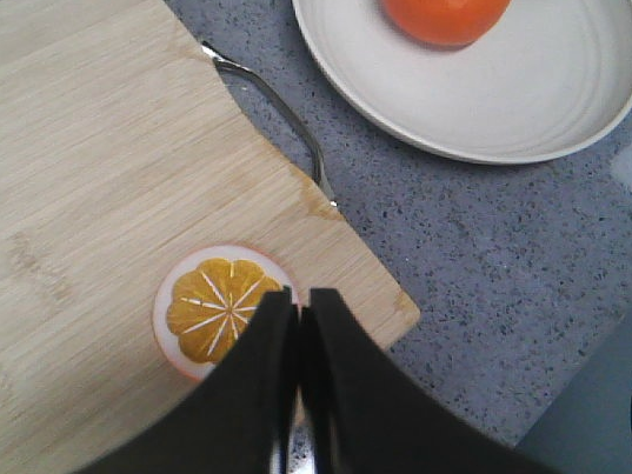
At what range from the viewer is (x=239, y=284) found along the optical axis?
23.8cm

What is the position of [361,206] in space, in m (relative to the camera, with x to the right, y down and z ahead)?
(0.023, -0.015, 0.284)

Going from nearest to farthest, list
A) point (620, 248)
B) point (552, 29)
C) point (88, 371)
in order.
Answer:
point (88, 371)
point (620, 248)
point (552, 29)

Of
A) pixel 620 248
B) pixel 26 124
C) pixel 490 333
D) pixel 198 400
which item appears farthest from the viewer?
pixel 620 248

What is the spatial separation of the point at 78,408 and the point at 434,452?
0.18 metres

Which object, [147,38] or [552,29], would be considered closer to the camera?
[147,38]

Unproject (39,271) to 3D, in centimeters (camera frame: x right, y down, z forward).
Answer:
(-11.0, 1.4, 23.1)

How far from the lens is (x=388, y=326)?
248 mm

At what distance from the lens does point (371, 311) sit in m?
0.25

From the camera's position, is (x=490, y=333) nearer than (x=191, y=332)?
No

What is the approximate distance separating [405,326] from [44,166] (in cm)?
16.9

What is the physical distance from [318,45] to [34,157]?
0.14 metres

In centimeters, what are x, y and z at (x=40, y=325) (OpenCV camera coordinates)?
(-10.6, 3.4, 22.4)

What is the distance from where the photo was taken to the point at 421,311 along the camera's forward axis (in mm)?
270

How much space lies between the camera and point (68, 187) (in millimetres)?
244

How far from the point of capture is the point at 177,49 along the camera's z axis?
277mm

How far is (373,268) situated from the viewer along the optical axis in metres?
0.26

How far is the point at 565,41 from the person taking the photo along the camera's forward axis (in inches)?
13.58

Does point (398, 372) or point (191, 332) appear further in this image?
point (191, 332)

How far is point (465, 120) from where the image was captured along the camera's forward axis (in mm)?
313

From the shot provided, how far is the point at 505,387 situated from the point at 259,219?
0.13 meters

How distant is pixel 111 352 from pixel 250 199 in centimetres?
8.4

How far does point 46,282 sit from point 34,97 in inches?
3.45
